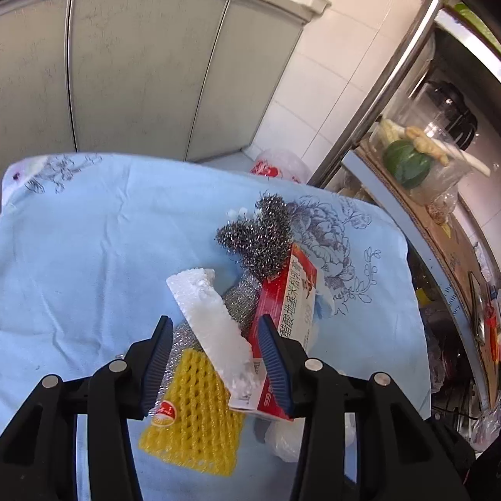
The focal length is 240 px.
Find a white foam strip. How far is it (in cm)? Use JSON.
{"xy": [215, 335], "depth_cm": 14.4}
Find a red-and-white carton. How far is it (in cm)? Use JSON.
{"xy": [290, 305], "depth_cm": 15.8}
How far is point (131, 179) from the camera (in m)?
0.213
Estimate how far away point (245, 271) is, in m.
0.196
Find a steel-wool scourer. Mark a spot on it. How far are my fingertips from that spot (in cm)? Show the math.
Where the fingertips would meet: pixel (216, 323), depth: about 13.1 cm
Steel-wool scourer: pixel (257, 239), depth: about 17.5 cm
Ahead = object depth - fingertip depth = 17.5 - 13.1 = 4.4 cm
Right of the fingertips: about 3.0 cm
Down from the fingertips: about -5.1 cm
Distance = sqrt(ahead^2 + right^2 + down^2) = sqrt(4.4^2 + 3.0^2 + (-5.1)^2) = 7.4 cm
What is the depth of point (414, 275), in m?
0.576
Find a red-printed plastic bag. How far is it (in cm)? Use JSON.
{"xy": [276, 166], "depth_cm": 81.6}
